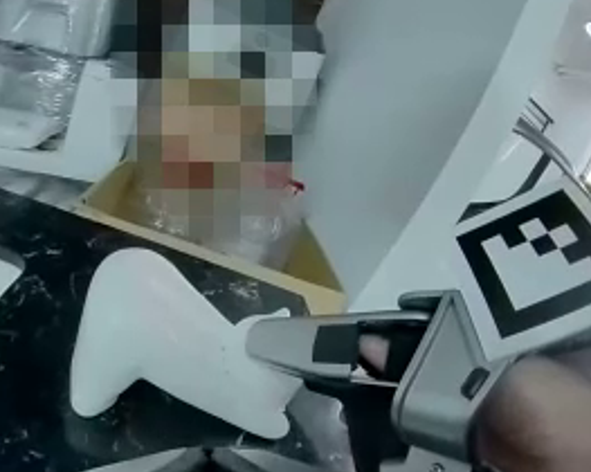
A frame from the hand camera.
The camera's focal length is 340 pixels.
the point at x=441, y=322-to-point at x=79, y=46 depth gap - 915 mm
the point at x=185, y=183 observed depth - 940 mm
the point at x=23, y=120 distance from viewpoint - 833 mm
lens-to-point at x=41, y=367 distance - 156 mm
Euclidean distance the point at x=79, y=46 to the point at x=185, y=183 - 754 mm
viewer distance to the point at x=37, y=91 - 1044 mm
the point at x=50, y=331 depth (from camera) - 183 mm
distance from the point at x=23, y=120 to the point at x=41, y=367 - 1064 mm
